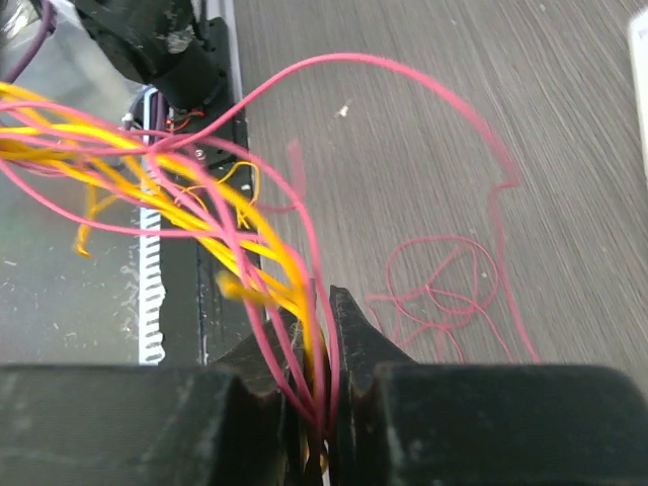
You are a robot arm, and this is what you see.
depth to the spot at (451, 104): 14 inches
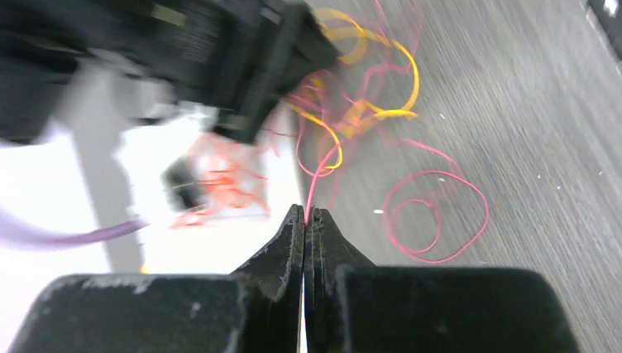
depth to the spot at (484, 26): 10 inches
